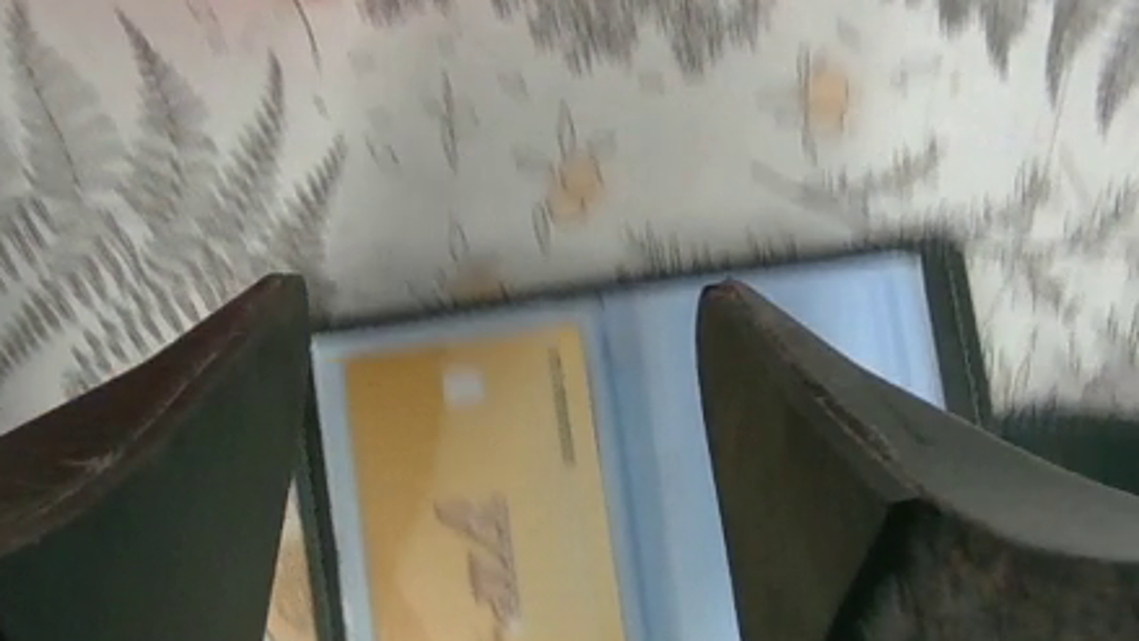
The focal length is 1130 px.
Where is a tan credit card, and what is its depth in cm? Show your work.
Location: (491, 564)
Endpoints: (366, 554), (607, 519)
Apparent size = √((607 − 366)² + (554 − 519)²) = 244 px
Real size ≈ 5.4 cm
Depth = focal length × real size / apparent size = 1130 × 5.4 / 244 = 25.0 cm
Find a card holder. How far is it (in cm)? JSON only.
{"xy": [507, 486], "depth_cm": 24.7}
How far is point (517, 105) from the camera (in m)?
0.271
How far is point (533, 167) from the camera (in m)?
0.269
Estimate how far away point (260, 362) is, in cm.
11.9
